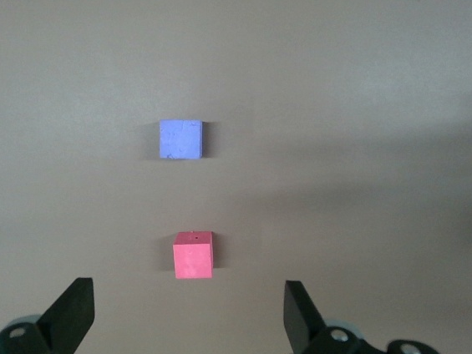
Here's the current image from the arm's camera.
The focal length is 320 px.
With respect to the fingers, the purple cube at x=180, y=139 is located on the left.
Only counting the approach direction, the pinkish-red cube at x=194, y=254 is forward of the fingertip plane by 34.9 cm.
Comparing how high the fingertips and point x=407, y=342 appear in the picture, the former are higher.
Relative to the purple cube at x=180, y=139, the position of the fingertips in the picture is lower.
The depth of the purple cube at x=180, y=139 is 49.1 cm.
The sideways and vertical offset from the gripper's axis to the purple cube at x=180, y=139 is 3.5 cm left and 8.9 cm up.
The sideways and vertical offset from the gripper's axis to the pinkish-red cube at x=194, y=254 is 1.5 cm left and 9.4 cm down.
